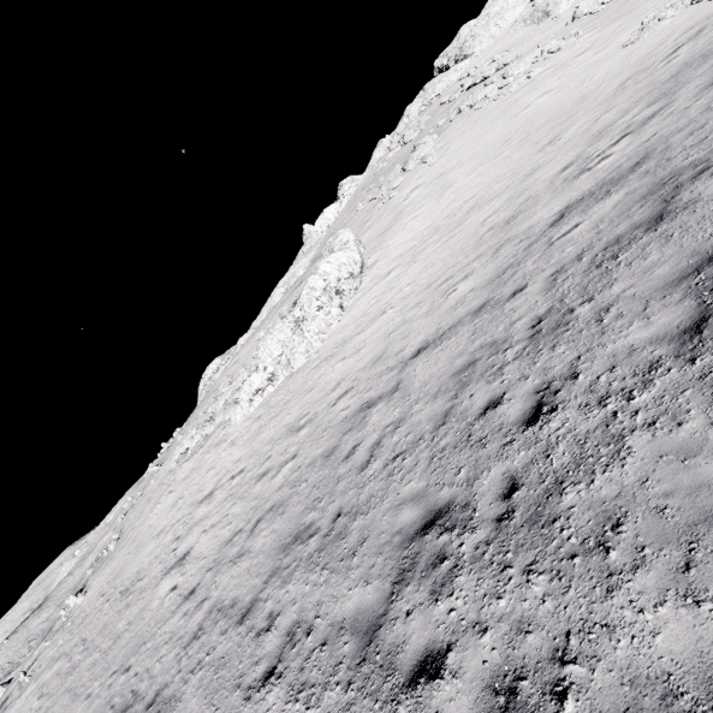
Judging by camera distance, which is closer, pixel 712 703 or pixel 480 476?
pixel 712 703

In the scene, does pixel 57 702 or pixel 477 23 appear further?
pixel 477 23

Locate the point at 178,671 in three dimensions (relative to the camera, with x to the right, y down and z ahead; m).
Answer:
(-3.95, 6.97, 8.33)

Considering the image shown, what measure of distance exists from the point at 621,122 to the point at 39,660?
34708 mm

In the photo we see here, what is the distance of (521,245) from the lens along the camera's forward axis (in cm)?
1207

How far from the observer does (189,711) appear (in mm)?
6961

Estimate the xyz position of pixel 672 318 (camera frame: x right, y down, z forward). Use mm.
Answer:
(4408, -535, 5493)

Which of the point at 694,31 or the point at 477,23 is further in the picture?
the point at 477,23

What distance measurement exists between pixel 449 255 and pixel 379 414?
8.99 meters

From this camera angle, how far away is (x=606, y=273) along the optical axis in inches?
300

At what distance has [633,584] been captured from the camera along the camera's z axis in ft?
11.1

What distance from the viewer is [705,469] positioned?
12.1 feet

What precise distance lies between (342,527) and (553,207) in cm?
1166

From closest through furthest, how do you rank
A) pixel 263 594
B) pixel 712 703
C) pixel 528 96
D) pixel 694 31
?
1. pixel 712 703
2. pixel 263 594
3. pixel 694 31
4. pixel 528 96

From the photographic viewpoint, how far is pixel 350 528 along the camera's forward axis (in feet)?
24.3

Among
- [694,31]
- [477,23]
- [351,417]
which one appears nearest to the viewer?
[351,417]

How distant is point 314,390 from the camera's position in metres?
16.1

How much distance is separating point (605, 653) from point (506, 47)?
67.4m

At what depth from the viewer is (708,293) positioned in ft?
17.6

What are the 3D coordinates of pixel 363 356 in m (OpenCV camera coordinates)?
(0.25, 0.00, 14.84)

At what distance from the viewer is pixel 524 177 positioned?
55.5 ft

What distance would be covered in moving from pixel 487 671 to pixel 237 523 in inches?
399

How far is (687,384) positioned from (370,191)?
35382mm
